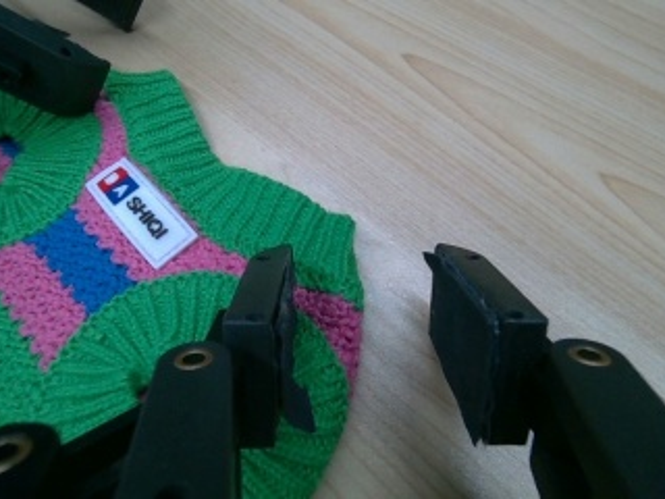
(1) Tell me the distance between the camera and the surface at (107,161). Give it in meters. Round it. Just the number.
Solution: 0.14
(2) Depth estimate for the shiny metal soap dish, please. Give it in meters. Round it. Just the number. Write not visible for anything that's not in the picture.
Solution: not visible
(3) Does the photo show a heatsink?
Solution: no
(4) From this vantage point, how far off is the white collar label? Give it in meters. Round it. Just the number. Write not visible for anything that's not in the picture.
Solution: 0.13
